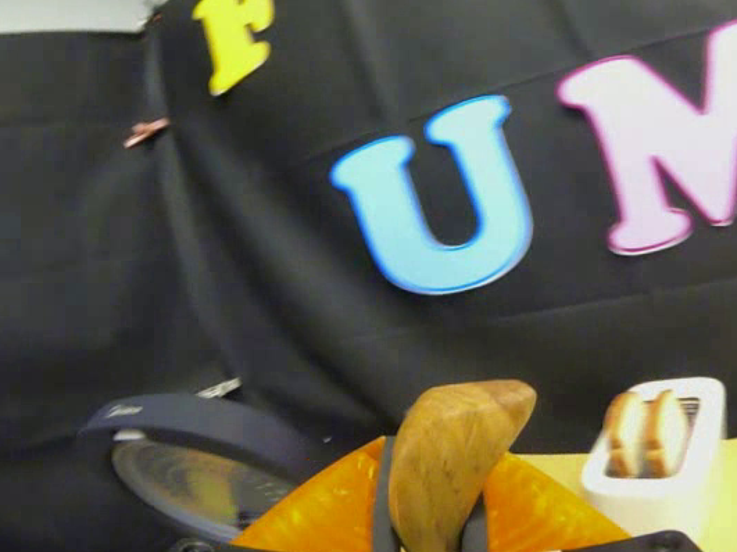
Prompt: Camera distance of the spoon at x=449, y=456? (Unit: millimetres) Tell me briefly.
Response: The spoon at x=449, y=456 sits 90 millimetres from the camera.

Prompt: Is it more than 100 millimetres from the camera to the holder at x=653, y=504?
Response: yes

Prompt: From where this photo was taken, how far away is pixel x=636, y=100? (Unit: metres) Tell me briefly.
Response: Pixel x=636, y=100 appears at a camera distance of 0.466 metres.

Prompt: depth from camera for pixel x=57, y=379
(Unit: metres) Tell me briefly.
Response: The estimated depth of pixel x=57, y=379 from the camera is 0.925 metres.

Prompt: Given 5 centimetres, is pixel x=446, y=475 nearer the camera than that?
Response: no

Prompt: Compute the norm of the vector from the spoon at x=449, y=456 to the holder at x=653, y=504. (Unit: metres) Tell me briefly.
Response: The holder at x=653, y=504 lies at a distance from the spoon at x=449, y=456 of about 0.360 metres.

